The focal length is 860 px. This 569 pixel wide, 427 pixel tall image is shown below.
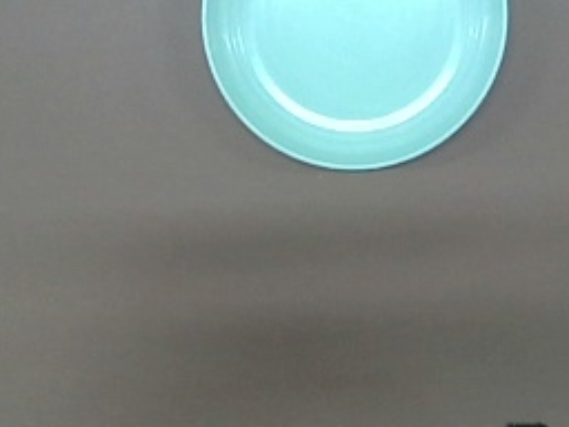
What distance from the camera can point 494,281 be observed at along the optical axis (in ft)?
1.968

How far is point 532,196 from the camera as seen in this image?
586 mm

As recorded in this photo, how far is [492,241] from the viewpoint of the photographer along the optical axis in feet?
1.949

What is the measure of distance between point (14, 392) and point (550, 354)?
38.2cm

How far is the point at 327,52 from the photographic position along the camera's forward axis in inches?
22.33

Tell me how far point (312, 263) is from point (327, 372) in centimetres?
7.9

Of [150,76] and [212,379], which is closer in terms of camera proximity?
[150,76]

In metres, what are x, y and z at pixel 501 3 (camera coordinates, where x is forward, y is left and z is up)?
(0.532, -0.138, 0.133)

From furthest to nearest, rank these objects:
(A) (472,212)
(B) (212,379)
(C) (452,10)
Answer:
(B) (212,379) > (A) (472,212) > (C) (452,10)

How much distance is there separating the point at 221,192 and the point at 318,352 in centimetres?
13.2

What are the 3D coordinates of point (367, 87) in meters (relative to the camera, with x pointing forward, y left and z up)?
(0.569, -0.056, 0.084)

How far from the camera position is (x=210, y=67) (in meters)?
0.582

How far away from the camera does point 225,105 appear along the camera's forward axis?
0.587 meters

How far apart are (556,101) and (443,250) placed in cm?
12.7

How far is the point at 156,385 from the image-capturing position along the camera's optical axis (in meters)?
0.633

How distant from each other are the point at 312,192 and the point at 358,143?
0.051m

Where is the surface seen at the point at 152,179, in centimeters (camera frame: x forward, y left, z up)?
(60.1, 9.1, 2.5)

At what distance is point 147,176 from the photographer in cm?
60.1

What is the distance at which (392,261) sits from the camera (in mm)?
602

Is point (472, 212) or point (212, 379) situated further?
point (212, 379)

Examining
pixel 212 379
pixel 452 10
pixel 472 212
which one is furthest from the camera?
pixel 212 379

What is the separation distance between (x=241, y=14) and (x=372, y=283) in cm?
20.6

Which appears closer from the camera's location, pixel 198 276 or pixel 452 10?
pixel 452 10
